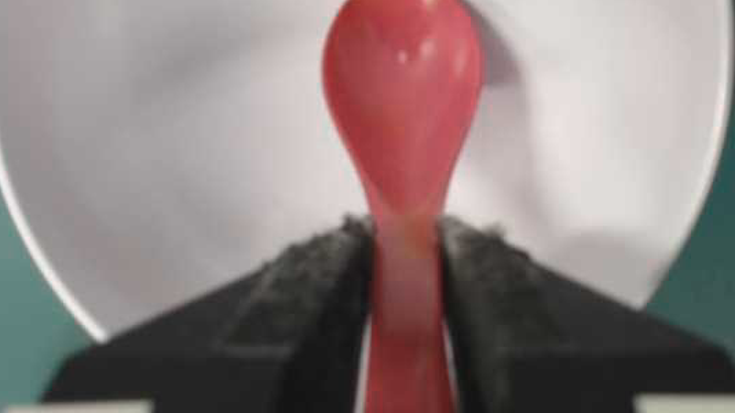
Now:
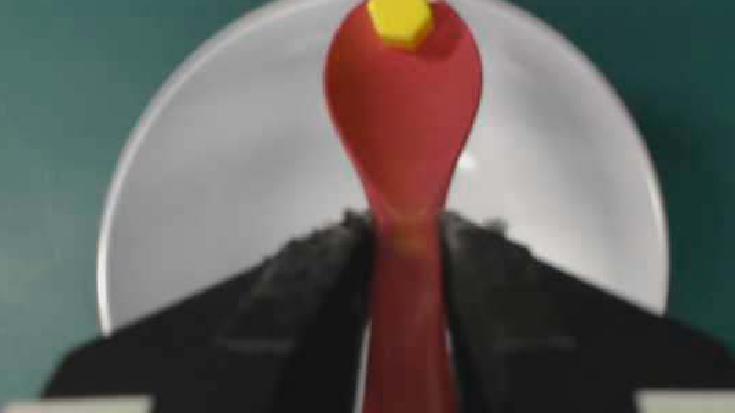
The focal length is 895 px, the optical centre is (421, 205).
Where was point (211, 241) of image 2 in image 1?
[139, 39]
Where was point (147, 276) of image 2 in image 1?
[56, 92]
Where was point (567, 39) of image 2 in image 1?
out of view
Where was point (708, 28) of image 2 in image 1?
out of view
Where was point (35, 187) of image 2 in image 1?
out of view
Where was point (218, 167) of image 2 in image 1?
out of view
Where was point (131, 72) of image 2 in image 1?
out of view
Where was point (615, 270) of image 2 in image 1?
[653, 85]
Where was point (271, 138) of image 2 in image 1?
out of view
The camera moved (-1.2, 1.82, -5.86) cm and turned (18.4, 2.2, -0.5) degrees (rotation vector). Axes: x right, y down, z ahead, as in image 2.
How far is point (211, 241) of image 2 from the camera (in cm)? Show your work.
In image 1: (139, 39)
Lens distortion: small
Without the rotation = (139, 39) rotated by (-18.4, -2.2, 0.5) degrees = (103, 326)
Parallax in x = 103 - 211 = -108 px
Pixels from centre = 103 - 421 = -318 px
Depth = (focal length · move right - pixels from centre · move ahead) / parallax = (895 · (-1.2) - (-318) · (-5.86)) / (-108) = (-1074 - 1863.48) / (-108) = -2937.48 / (-108) = 27.2 cm
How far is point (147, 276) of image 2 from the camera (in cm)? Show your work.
In image 1: (56, 92)
Lens distortion: small
Without the rotation = (56, 92) rotated by (-18.4, -2.2, 0.5) degrees = (11, 379)
Parallax in x = 11 - 147 = -136 px
Pixels from centre = 11 - 421 = -410 px
Depth = (focal length · move right - pixels from centre · move ahead) / parallax = (895 · (-1.2) - (-410) · (-5.86)) / (-136) = (-1074 - 2402.6) / (-136) = -3476.6 / (-136) = 25.6 cm
